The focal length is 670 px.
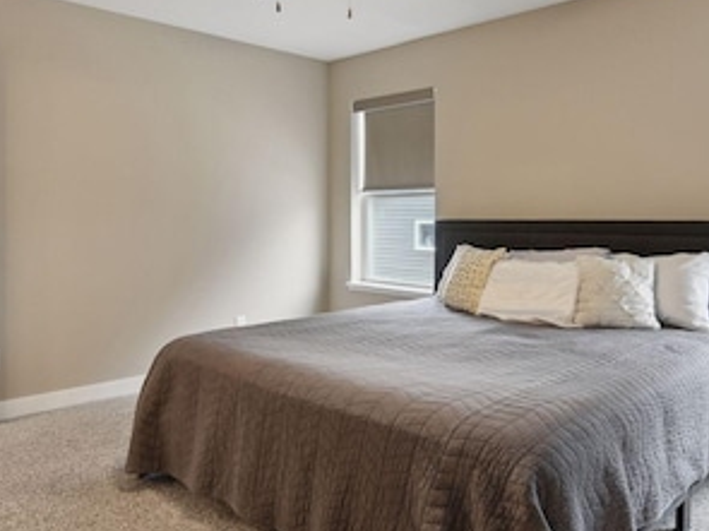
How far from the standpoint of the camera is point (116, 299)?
4.33 meters

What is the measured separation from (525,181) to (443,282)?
0.82 metres

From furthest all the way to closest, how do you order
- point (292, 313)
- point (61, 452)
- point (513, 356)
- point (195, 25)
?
point (292, 313) > point (195, 25) > point (61, 452) > point (513, 356)

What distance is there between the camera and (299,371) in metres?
2.35

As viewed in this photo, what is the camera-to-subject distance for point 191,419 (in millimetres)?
2737

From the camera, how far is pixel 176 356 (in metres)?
2.83

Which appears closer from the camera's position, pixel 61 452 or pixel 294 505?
pixel 294 505

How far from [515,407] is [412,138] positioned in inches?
127

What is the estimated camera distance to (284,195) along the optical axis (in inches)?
203

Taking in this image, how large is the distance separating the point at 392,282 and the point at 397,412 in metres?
3.20

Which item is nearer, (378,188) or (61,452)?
(61,452)

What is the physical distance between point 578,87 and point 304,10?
5.65 ft

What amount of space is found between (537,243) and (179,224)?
2.36 meters

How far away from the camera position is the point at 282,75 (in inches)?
199

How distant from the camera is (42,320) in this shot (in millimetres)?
4038

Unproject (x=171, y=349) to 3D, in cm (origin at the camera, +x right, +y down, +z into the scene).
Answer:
(-76, 34, 287)

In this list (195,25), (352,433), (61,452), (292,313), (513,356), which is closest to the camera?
(352,433)

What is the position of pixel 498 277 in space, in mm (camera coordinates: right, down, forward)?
(764, 54, 3498)

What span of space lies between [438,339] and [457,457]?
108cm

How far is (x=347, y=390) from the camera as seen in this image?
2.15m

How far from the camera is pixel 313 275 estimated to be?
5450 millimetres

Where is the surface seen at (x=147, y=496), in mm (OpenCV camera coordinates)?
(-830, 923, 2838)

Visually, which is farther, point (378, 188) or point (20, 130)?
point (378, 188)
